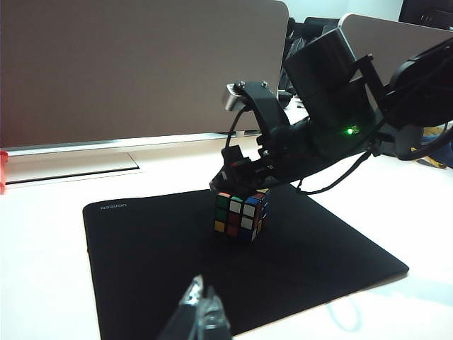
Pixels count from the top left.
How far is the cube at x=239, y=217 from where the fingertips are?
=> About 12.5 in.
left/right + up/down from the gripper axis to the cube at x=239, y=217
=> Right 0.6 in, down 6.8 in.
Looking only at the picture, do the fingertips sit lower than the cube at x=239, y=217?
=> Yes.
